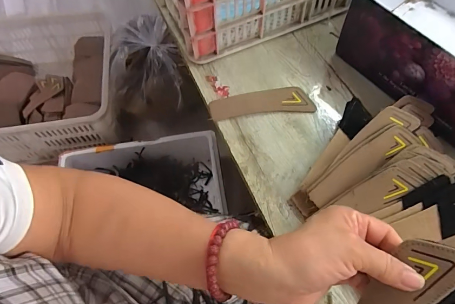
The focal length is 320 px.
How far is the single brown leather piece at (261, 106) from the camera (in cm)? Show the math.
Opposite edges: (208, 110), (311, 100)
Real span ≈ 15.5 cm
Apparent span = sqrt((311 - 208)^2 + (110 - 100)^2) = 103 px
Distance from the camera = focal length * real span / apparent span = 320 * 15.5 / 103 = 48.2 cm
